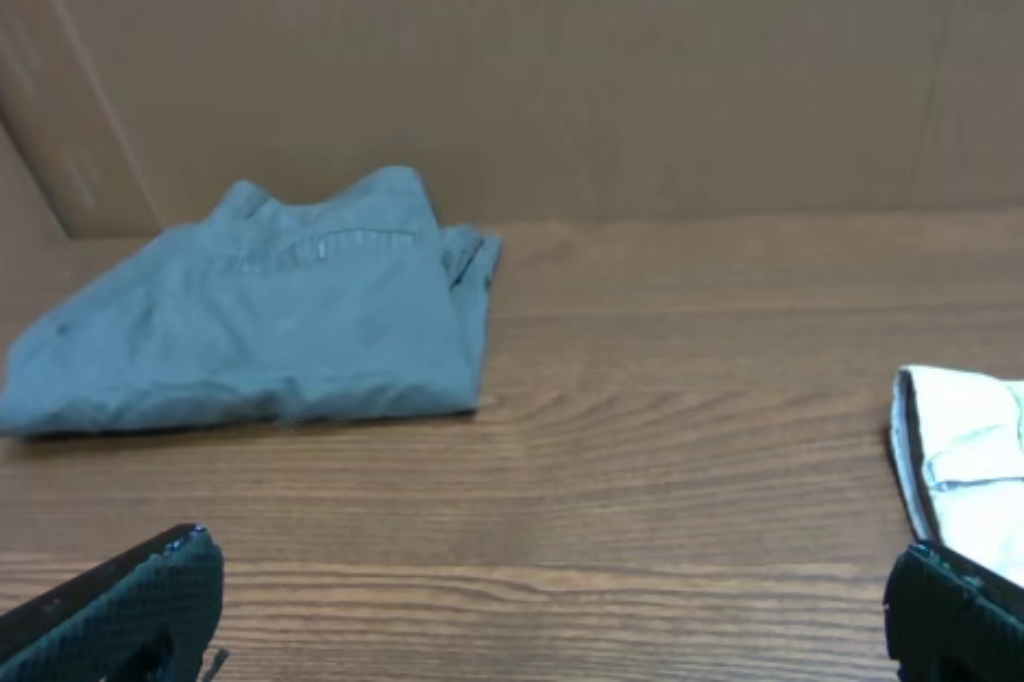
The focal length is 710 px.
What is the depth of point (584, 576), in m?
0.294
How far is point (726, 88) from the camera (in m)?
0.540
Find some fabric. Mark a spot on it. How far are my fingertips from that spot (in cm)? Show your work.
Where the fingertips would meet: pixel (552, 568), depth ≈ 9.5 cm
Fabric: pixel (288, 312), depth ≈ 44.0 cm
Forward = object depth - fingertip depth = 44.0 - 9.5 = 34.5 cm
Right of the fingertips ≈ -16.8 cm
Down from the fingertips ≈ -3.7 cm
Straight-line distance = √(forward² + right² + down²) = √(34.5² + (-16.8)² + (-3.7)²) = 38.6 cm
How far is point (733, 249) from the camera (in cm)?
54.6
